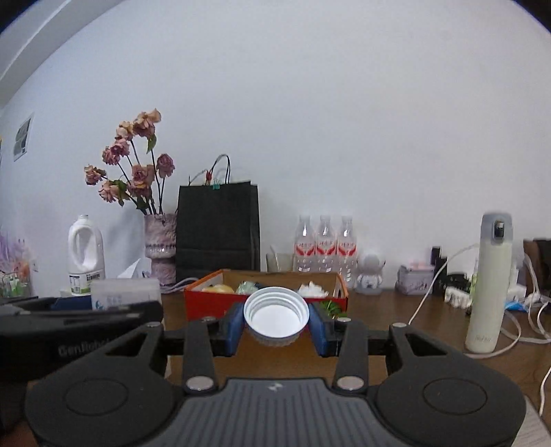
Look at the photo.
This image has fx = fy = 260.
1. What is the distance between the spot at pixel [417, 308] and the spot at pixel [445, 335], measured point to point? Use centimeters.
16.5
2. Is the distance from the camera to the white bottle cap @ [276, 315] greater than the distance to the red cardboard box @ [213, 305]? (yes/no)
no
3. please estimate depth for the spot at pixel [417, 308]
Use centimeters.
55.2
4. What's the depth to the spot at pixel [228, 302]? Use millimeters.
481
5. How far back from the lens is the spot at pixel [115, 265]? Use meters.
0.974
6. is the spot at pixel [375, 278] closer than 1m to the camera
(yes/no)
yes
